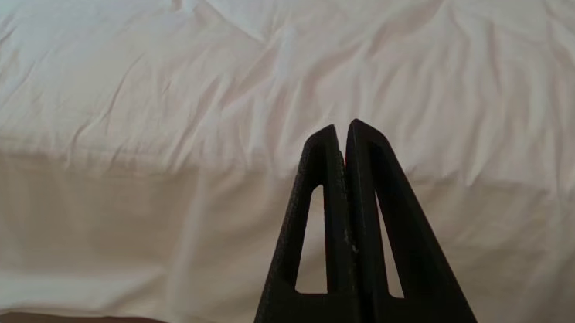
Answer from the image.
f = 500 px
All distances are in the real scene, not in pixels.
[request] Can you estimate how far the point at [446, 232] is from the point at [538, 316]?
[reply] The real-world distance between the point at [538, 316] and the point at [446, 232] is approximately 13.1 centimeters.
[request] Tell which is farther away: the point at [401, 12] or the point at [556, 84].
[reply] Out of the point at [401, 12] and the point at [556, 84], the one further from the camera is the point at [401, 12].
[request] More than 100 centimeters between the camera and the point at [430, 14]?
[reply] no
